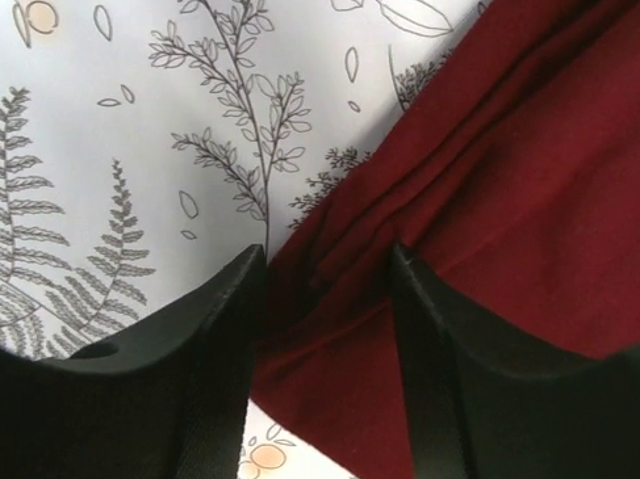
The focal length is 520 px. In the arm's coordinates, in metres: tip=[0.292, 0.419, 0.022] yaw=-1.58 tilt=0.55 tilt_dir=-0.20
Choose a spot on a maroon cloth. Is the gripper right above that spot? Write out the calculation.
Maroon cloth: at (564, 171)
Where the gripper would land: (325, 255)
Error right in the image ≈ 0.063 m
Error up in the image ≈ 0.027 m
Image right, in the arm's axes = (cos(yaw), sin(yaw)) = (cos(-1.58), sin(-1.58)) = (-0.009, -1.000)
Image up, in the arm's axes = (-sin(yaw), cos(yaw)) = (1.000, -0.009)
Move = error right × image right + error up × image up = 0.063 × (-0.009, -1.000) + 0.027 × (1.000, -0.009) = (0.026, -0.063) m
New position = tip + move = (0.292, 0.419) + (0.026, -0.063) = (0.318, 0.356) m
Length of the move = √(0.026² + (-0.063)²) = 0.068 m
Lined up (within 0.02 m)? 0.068 ≥ 0.02, so no
